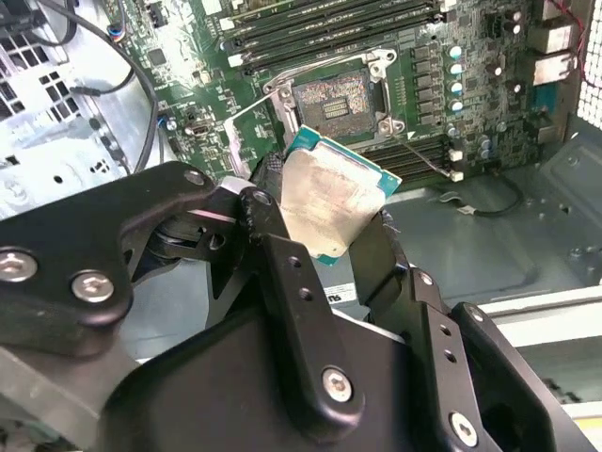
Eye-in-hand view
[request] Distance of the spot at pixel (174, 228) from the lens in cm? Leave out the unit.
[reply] 10.0
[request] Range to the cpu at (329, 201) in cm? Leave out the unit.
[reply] 14.6
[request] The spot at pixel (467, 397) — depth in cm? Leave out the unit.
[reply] 7.5
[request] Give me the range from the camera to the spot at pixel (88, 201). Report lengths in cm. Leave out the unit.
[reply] 7.6
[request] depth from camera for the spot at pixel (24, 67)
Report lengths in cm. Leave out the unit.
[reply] 26.1
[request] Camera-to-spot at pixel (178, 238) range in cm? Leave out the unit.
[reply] 10.2
